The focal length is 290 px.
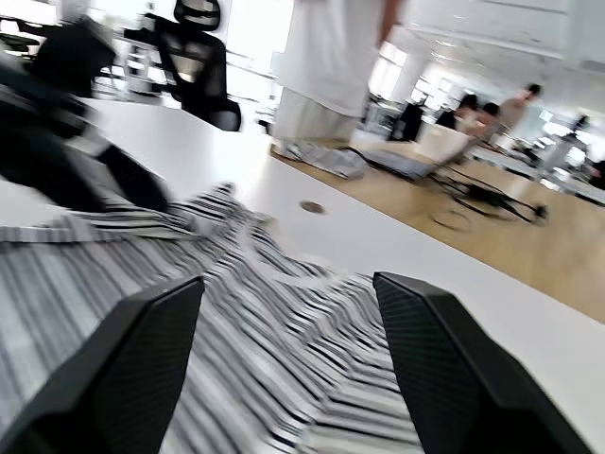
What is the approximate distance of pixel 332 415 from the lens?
0.17 m

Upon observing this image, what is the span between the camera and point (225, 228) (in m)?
0.31

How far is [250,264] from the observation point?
0.27 metres

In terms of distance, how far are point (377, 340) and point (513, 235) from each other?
1.647ft

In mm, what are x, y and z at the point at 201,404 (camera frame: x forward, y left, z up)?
(162, 55, -88)

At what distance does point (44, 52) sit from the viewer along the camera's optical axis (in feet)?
0.56

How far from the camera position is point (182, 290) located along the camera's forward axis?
0.08 meters

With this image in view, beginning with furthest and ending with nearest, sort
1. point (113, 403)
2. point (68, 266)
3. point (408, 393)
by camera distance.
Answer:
point (68, 266)
point (408, 393)
point (113, 403)

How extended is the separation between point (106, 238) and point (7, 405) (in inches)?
5.68

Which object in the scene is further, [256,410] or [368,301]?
[368,301]

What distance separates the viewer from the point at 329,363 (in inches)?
7.97

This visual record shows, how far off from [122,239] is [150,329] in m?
0.23

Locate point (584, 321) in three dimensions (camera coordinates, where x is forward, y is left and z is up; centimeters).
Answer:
(33.2, -33.3, -8.6)

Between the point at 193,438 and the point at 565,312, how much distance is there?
417 millimetres

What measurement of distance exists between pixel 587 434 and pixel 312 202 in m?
0.37

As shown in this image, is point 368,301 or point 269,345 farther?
point 368,301

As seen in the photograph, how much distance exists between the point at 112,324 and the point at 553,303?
457mm

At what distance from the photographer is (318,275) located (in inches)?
11.14

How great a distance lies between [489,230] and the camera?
1.822 feet

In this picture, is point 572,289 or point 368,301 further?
point 572,289

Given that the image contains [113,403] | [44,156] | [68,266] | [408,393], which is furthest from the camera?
[68,266]

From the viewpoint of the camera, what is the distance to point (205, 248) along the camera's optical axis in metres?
0.28

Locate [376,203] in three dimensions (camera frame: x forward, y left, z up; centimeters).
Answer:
(53.8, -14.4, 8.2)
